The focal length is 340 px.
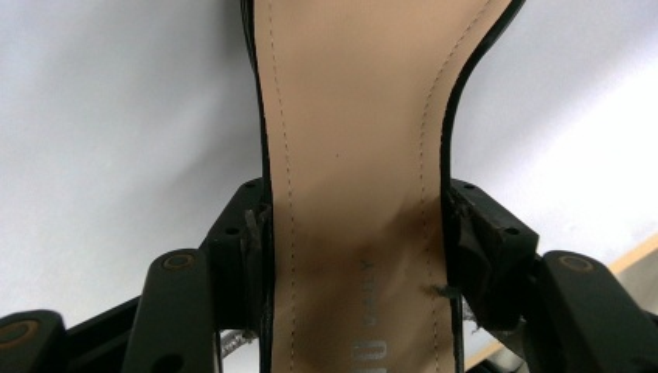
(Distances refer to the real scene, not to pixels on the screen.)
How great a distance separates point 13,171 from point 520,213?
19.7 cm

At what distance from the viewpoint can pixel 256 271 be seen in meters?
0.075

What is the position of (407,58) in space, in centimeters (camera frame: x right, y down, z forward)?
(1.9, -3.0, 8.0)

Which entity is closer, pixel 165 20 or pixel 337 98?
pixel 337 98

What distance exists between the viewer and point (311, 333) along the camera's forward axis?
0.083 metres

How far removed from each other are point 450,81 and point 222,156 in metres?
0.083

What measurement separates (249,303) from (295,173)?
3.2cm

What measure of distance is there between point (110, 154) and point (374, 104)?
0.327ft

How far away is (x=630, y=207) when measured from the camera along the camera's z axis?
14.2 cm

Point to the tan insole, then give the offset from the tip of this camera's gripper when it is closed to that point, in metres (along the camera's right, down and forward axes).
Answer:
(357, 156), offset (-0.003, -0.015, -0.030)

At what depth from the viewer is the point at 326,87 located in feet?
0.265

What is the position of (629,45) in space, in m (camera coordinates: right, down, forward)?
(0.106, -0.050, 0.119)

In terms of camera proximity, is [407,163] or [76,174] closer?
[407,163]

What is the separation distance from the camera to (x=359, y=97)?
0.082m

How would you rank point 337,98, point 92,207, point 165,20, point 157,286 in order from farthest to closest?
point 92,207 → point 165,20 → point 337,98 → point 157,286

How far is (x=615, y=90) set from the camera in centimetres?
12.4

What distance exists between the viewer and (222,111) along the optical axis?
119 millimetres

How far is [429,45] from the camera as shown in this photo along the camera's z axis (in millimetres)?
79
